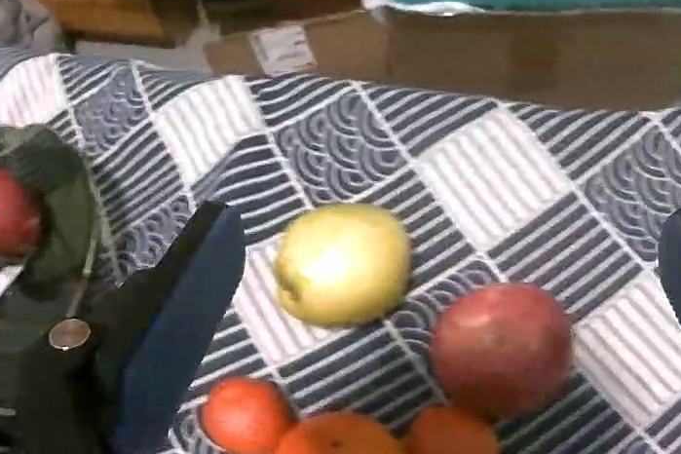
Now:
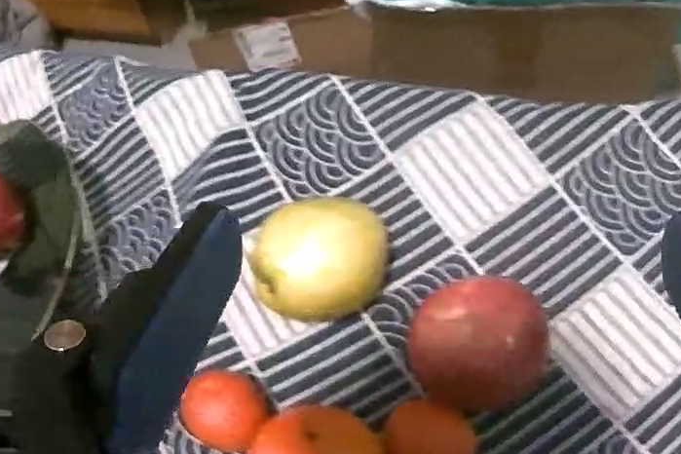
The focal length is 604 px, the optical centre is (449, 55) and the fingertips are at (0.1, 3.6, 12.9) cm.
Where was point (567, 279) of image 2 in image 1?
[588, 285]
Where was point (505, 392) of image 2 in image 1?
[526, 398]
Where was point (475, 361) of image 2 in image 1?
[496, 368]
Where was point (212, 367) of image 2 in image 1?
[233, 375]
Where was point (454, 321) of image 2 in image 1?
[477, 328]
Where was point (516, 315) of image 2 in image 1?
[539, 321]
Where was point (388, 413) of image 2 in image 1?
[410, 420]
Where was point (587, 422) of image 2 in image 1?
[608, 428]
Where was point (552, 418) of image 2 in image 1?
[573, 424]
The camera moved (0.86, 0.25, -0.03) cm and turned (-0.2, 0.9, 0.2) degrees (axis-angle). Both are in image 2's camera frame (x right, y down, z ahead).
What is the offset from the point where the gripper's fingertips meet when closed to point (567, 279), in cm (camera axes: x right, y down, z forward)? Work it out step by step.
Same point in image 1: (588, 285)
Lens distortion: too large to triangulate
Estimated depth ≈ 34.5 cm
Right of the camera ≈ 7.2 cm
Down from the camera ≈ 13.7 cm
Offset = (right, down, depth) - fingertips = (7.2, 13.7, 34.5) - (0.1, 3.6, 12.9) = (7.1, 10.1, 21.6) cm
Would closing now pinch that exact spot? no
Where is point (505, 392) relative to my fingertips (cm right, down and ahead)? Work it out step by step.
Same point in image 1: (526, 398)
Lens distortion: too large to triangulate
Estimated depth ≈ 25.9 cm
Right of the camera ≈ 2.7 cm
Down from the camera ≈ 16.4 cm
Offset = (right, down, depth) - fingertips = (2.7, 16.4, 25.9) - (0.1, 3.6, 12.9) = (2.6, 12.8, 13.0) cm
Would closing now pinch that exact spot? no
